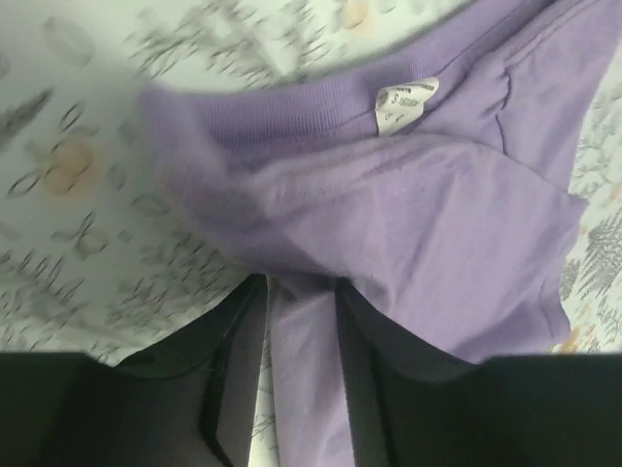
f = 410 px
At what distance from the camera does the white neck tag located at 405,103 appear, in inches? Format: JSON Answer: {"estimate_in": 6.1}
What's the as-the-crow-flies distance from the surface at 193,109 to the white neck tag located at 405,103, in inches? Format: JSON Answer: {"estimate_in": 3.2}
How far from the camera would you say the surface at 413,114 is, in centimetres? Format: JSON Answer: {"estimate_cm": 16.2}
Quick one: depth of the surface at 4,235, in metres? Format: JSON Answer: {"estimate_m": 0.100}
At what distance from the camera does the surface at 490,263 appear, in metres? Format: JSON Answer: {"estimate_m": 0.249}
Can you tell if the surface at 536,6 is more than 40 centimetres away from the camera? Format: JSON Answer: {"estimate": false}
